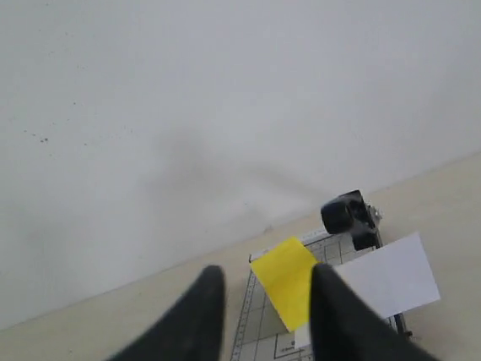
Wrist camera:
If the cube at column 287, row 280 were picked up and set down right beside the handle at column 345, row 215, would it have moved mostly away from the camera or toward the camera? toward the camera
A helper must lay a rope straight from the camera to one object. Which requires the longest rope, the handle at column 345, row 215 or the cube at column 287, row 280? the cube
